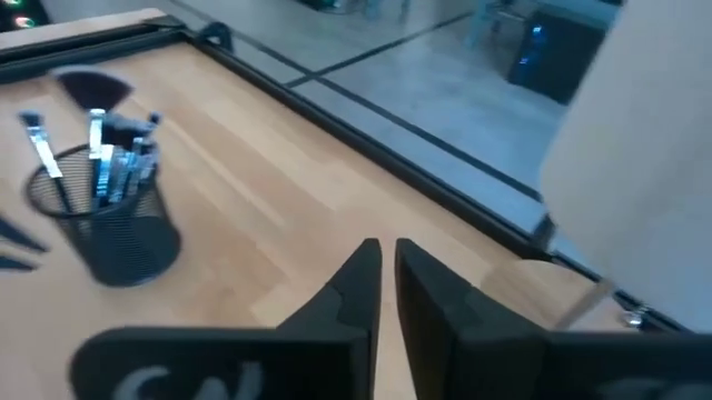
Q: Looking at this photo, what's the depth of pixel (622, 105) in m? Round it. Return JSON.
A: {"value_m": 0.17}
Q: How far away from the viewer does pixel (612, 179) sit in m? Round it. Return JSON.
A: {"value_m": 0.18}
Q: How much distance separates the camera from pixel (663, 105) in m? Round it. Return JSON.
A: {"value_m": 0.15}
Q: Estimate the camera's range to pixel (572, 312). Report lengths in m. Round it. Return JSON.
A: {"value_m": 0.29}
